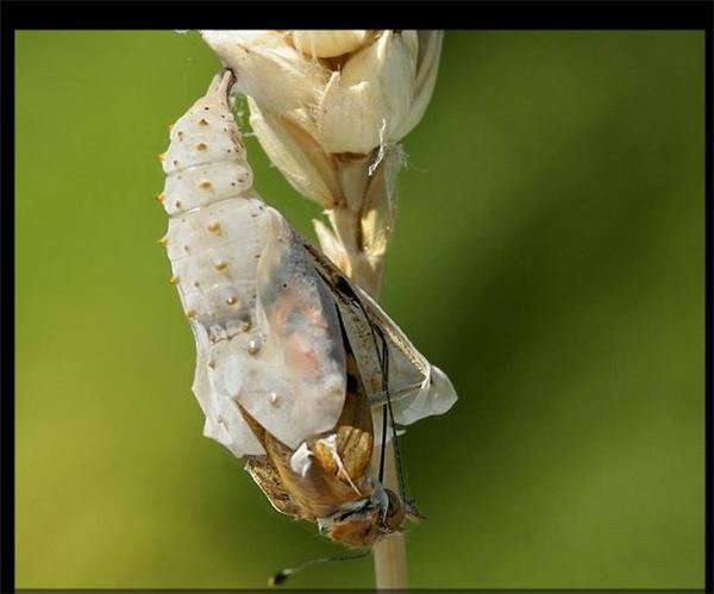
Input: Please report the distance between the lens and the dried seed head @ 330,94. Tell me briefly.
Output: 12.2cm or so.
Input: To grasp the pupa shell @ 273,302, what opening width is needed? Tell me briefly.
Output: About 0.9cm.
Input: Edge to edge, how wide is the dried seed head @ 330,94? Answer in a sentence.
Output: I'd say 1.1cm.
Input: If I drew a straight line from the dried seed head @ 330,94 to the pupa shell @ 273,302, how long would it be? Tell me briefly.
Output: Just about 1.4cm.
